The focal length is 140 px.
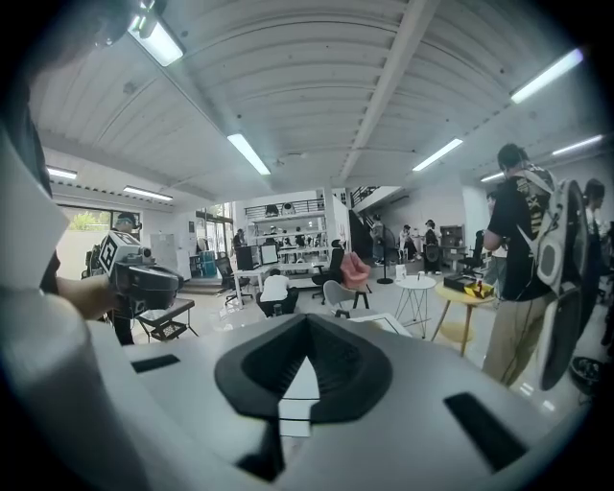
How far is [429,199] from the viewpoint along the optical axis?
3614 millimetres

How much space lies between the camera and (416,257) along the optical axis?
3855mm

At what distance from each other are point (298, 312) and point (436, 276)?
12.034 feet

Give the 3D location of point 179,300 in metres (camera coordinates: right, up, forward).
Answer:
(-1.662, -0.777, 1.472)

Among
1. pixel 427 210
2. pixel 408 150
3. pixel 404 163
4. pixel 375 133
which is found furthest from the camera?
pixel 427 210

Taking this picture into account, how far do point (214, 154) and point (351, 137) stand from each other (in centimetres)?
238.0

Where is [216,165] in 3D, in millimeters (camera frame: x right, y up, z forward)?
(-1763, 1517, 2390)

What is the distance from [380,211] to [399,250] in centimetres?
237.1

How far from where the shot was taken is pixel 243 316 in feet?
7.700

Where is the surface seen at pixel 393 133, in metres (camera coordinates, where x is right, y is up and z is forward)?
(1.494, 1.837, 1.875)

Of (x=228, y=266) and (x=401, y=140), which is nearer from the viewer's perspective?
(x=401, y=140)

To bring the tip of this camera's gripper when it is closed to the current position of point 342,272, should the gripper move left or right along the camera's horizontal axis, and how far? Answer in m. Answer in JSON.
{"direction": "right", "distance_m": 0.744}

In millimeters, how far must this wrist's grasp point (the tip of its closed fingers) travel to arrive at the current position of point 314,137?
2626

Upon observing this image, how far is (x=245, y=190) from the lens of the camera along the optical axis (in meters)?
3.898

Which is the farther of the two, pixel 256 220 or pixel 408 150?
pixel 256 220

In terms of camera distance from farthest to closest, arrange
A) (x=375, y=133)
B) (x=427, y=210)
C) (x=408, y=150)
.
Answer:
(x=427, y=210), (x=408, y=150), (x=375, y=133)

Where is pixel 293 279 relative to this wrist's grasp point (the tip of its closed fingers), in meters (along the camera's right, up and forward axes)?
(-0.340, -0.991, 3.818)

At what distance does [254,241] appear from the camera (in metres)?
3.692

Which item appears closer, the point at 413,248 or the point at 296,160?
the point at 296,160

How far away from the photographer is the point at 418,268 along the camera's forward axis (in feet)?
11.946

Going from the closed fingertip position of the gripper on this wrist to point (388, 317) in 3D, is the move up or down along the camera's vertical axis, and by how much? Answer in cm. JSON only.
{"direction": "down", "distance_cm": 39.2}

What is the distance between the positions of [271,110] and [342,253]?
2577mm

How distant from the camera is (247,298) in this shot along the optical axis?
125.31 inches

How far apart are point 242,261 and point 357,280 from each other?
2.323 m

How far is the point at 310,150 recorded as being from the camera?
2411 mm

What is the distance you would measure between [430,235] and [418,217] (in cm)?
118.7

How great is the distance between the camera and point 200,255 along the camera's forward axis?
4796 millimetres
